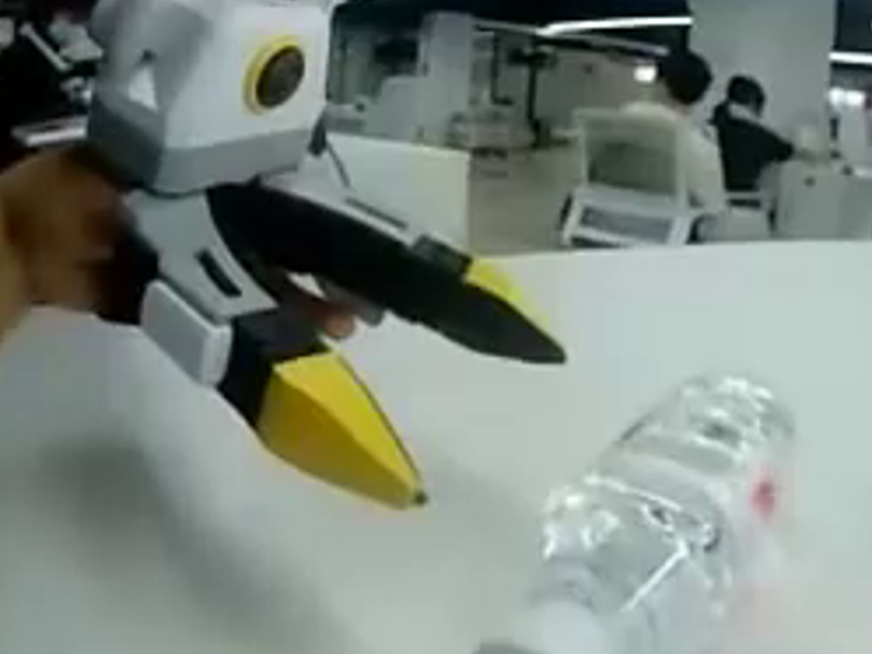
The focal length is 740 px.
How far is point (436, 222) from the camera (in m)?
2.12
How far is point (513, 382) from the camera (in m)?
0.40
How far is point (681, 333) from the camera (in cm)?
51.9
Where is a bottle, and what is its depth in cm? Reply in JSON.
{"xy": [656, 540], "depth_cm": 18.2}
